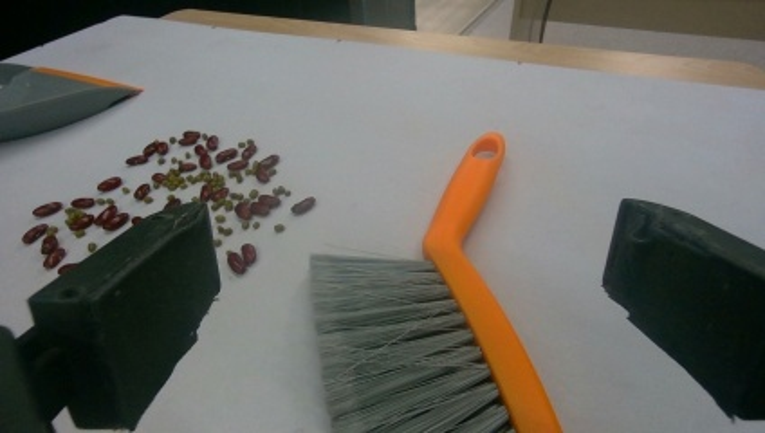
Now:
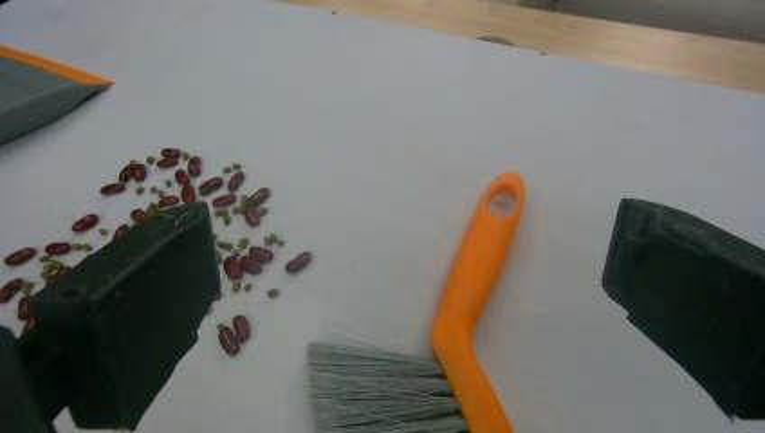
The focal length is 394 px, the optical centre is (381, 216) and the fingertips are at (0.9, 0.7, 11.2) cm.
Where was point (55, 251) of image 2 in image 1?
[80, 205]
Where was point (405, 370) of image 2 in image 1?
[400, 270]
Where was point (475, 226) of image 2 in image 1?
[462, 166]
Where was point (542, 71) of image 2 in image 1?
[519, 75]
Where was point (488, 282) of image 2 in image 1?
[475, 205]
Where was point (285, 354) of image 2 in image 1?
[290, 273]
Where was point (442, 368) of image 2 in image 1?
[435, 264]
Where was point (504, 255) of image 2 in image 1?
[489, 187]
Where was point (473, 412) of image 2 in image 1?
[464, 296]
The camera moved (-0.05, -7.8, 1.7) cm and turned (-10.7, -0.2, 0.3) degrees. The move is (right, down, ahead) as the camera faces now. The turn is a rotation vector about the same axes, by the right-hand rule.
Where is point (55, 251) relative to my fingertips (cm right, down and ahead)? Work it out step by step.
Same point in image 1: (80, 205)
Lens distortion: small
With the camera's turn undone = (80, 205) rotated by (10.7, 0.2, -0.3) degrees = (75, 132)
Disparity in y = 132 − 251 = -119 px
Pixels from centre = 132 − 216 = -84 px
Depth = (focal length × move down − pixels from centre × move ahead) / disparity = (394 × (-7.8) − (-84) × 1.7) / (-119) = (-3073.2 − (-142.8)) / (-119) = -2930.4 / (-119) = 24.6 cm
Right of the camera ≈ -20.7 cm
Down from the camera ≈ 2.2 cm
Offset = (right, down, depth) − fingertips = (-20.7, 2.2, 24.6) − (0.9, 0.7, 11.2) = (-21.6, 1.5, 13.4) cm
Would closing now pinch that exact spot? no
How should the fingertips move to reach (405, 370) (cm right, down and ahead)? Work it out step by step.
Same point in image 1: (400, 270)
Lens distortion: small
With the camera's turn undone = (400, 270) rotated by (10.7, 0.2, -0.3) degrees = (401, 196)
Disparity in y = 196 − 370 = -174 px
Pixels from centre = 196 − 216 = -20 px
Depth = (focal length × move down − pixels from centre × move ahead) / disparity = (394 × (-7.8) − (-20) × 1.7) / (-174) = (-3073.2 − (-34)) / (-174) = -3039.2 / (-174) = 17.5 cm
Right of the camera = (x − centre x) × depth / focal length = (405 − 381) × 17.5 / 394 = 1.1 cm
Down from the camera = (y − centre y) × depth / focal length = (370 − 216) × 17.5 / 394 = 6.8 cm
Offset = (right, down, depth) − fingertips = (1.1, 6.8, 17.5) − (0.9, 0.7, 11.2) = (0.2, 6.1, 6.3) cm
Would closing now pinch that exact spot? no
